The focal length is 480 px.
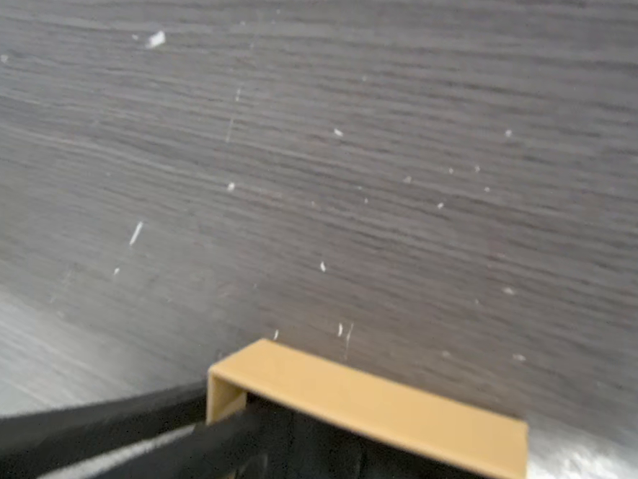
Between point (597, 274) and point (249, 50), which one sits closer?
point (597, 274)

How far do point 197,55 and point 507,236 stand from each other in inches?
3.89

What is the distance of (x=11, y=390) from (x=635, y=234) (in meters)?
0.243

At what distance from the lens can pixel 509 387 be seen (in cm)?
11.7

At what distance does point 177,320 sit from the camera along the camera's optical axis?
0.538 feet

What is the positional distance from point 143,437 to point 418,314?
3.01 inches

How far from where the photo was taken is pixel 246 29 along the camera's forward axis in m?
0.136

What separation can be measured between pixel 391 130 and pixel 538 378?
6.6 cm

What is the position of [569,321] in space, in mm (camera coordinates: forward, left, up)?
(109, -57, -18)

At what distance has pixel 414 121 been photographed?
118mm

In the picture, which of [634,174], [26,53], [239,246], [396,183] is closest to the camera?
[634,174]

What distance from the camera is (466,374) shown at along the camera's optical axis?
0.398 feet

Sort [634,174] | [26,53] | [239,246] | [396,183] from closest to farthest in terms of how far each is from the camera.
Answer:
[634,174] < [396,183] < [239,246] < [26,53]

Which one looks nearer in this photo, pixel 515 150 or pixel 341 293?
pixel 515 150

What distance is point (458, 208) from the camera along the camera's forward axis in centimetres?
11.6

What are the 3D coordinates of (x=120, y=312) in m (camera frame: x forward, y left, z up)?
(0.176, 0.072, -0.025)

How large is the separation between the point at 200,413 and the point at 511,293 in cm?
8.8

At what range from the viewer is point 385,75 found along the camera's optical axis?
0.120 m

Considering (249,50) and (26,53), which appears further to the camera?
(26,53)

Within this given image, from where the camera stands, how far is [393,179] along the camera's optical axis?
12.3 centimetres

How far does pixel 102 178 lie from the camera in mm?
170

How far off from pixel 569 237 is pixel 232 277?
9.5 centimetres

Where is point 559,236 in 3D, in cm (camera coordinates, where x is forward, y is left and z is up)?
(10.7, -5.4, 0.0)
